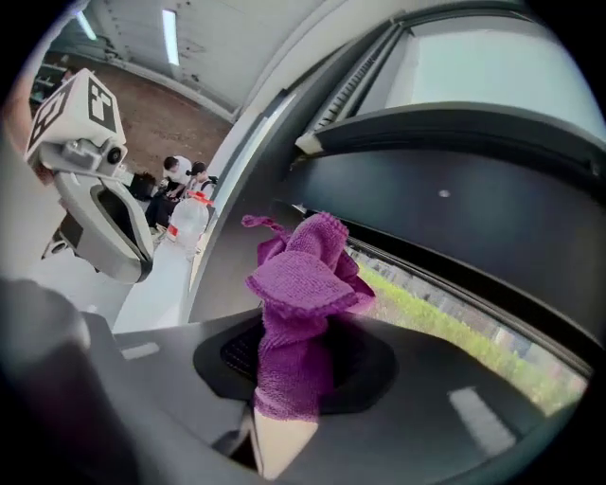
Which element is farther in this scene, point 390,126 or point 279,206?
point 279,206

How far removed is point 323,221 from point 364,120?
0.10 metres

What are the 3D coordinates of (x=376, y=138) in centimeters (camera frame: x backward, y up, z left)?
(-10.0, 8.7, -6.5)

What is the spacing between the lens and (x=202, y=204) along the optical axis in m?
0.86

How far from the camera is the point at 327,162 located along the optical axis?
0.452 ft

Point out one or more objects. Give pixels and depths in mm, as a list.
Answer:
- bunched purple cloth (301, 283): 68 mm

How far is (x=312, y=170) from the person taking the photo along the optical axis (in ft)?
0.49

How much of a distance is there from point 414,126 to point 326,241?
109 millimetres

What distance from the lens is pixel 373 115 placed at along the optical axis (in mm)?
87

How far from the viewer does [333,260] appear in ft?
0.30

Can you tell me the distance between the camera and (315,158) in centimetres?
15.4

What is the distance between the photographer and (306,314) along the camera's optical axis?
0.06 m

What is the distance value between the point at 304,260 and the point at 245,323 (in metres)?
0.05

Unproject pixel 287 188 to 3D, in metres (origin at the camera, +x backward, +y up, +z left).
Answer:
(-0.172, 0.063, 0.017)

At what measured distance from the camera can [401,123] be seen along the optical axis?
0.250ft

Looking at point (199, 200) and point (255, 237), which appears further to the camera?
point (199, 200)

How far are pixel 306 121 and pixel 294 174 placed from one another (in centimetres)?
8.7

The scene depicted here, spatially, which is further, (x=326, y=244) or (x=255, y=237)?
(x=255, y=237)
